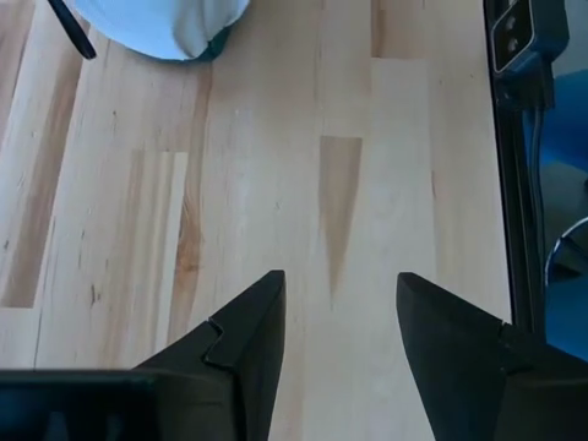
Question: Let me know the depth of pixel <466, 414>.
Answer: 6.9 cm.

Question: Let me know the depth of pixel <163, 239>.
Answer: 27.3 cm.

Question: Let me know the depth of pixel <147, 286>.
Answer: 26.5 cm.

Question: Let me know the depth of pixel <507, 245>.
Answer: 27.9 cm.

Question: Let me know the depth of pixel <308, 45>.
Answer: 31.5 cm.

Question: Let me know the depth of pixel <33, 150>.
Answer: 28.8 cm.

